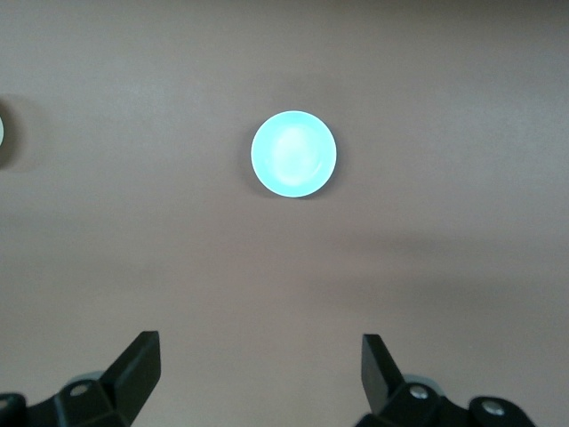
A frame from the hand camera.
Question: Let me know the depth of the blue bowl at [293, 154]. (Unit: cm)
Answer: 52.3

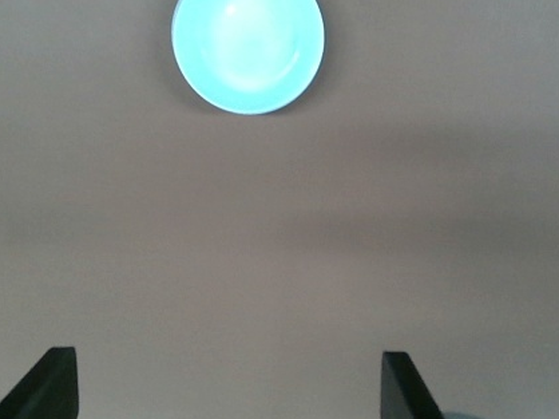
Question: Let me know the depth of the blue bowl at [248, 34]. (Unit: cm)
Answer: 43.6

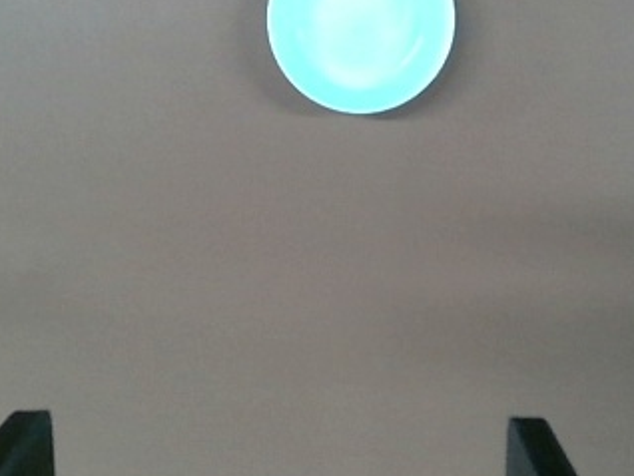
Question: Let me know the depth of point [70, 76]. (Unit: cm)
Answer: 54.7

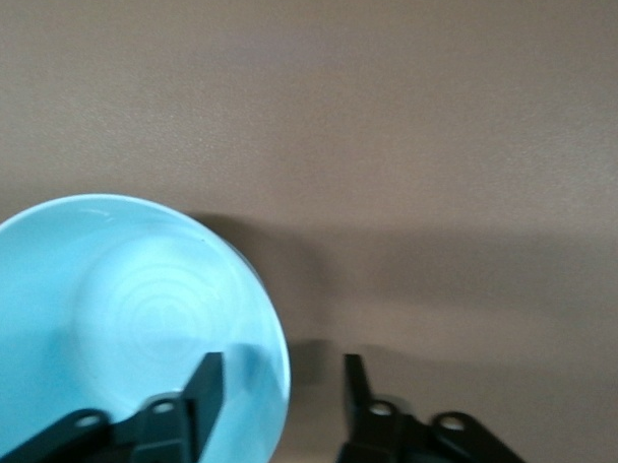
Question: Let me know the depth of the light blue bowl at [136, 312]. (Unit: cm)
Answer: 16.9

